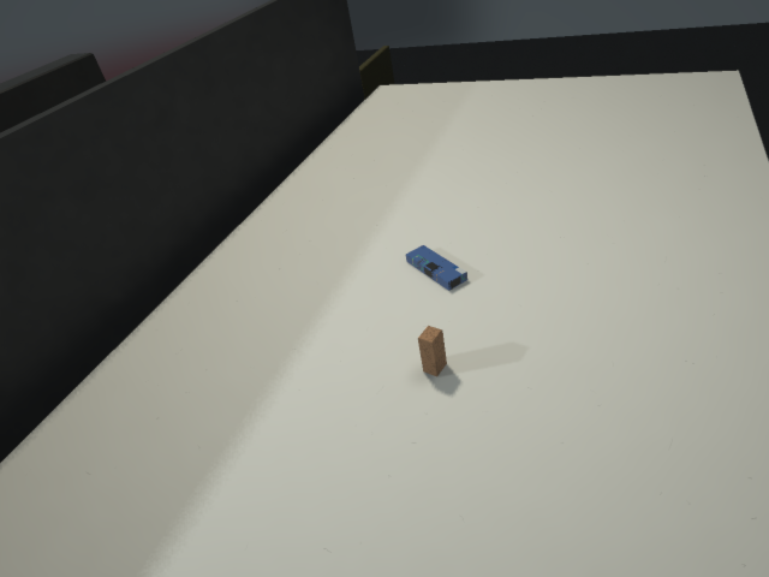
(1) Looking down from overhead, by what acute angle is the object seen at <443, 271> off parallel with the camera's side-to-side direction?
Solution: 56 deg.
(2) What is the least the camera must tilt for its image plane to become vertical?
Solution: 37 deg.
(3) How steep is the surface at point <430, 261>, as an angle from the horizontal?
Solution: 1 deg.
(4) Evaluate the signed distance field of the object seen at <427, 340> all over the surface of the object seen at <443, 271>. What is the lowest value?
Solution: 0.128 metres.
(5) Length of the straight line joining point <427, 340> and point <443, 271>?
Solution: 0.184 metres.
